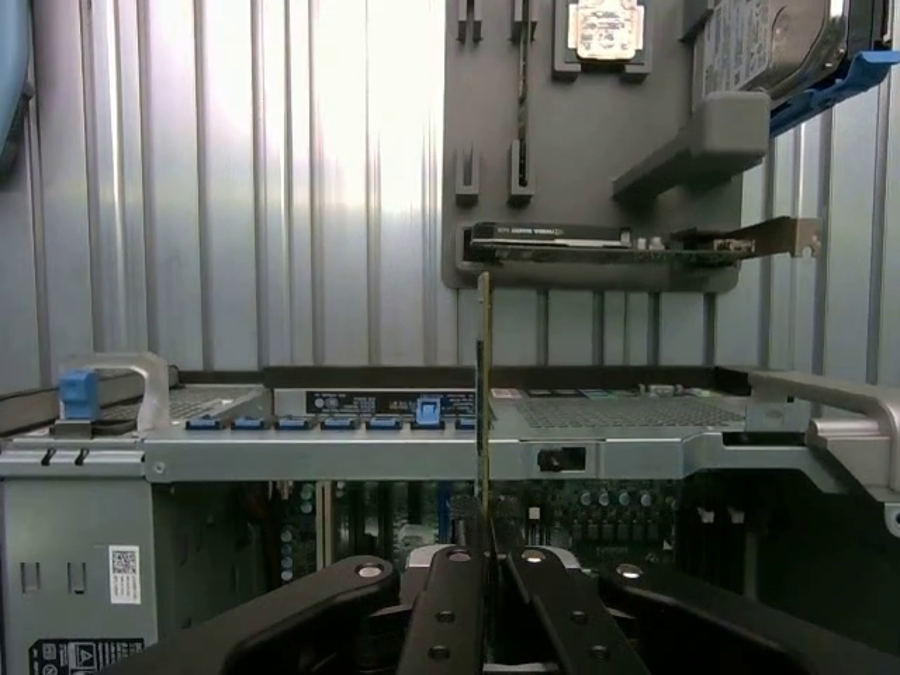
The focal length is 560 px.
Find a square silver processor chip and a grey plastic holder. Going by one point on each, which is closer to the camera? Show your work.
Square silver processor chip: at (605, 27), depth: about 36.0 cm
Grey plastic holder: at (151, 366), depth: about 26.0 cm
Depths: 26.0 < 36.0
Answer: grey plastic holder
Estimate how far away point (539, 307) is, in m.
0.392
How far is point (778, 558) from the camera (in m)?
0.350
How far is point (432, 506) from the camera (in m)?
0.381
